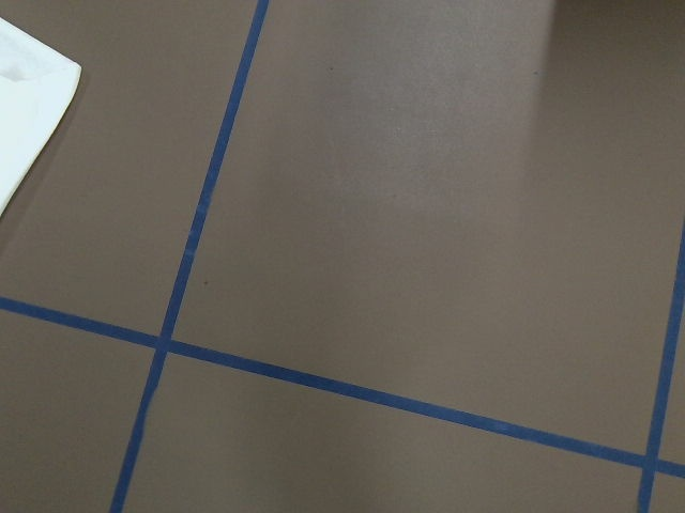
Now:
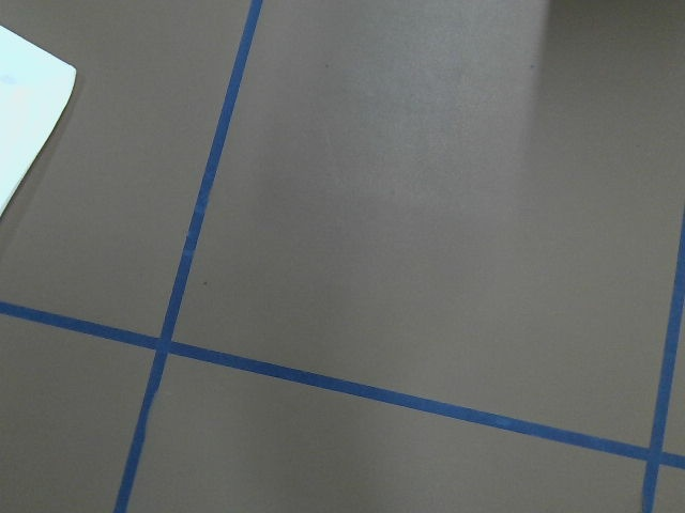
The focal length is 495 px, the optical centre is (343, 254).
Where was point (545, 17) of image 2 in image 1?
[549, 24]
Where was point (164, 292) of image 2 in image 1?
[164, 291]
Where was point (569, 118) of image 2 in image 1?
[572, 125]
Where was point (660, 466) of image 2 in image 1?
[656, 474]
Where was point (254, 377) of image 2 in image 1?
[253, 378]
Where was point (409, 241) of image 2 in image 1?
[410, 244]
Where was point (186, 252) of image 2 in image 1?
[188, 252]
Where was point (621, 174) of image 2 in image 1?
[622, 182]
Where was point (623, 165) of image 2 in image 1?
[624, 173]
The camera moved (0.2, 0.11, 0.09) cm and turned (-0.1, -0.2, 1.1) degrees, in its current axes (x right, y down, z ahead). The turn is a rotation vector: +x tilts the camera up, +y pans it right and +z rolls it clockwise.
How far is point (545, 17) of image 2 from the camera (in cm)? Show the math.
Same point in image 1: (549, 24)
Lens distortion: small
With the camera's turn undone = (549, 24) rotated by (0.1, 0.2, -1.1) degrees = (547, 19)
Parallax in x = 547 - 545 = 2 px, too small to triangulate
Depth by eye ~ 43.3 cm
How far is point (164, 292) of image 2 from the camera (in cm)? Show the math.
Same point in image 1: (164, 291)
Lens distortion: small
With the camera's turn undone = (164, 291) rotated by (0.1, 0.2, -1.1) degrees = (167, 293)
Parallax in x = 167 - 164 = 3 px, too small to triangulate
Depth by eye ~ 41.1 cm
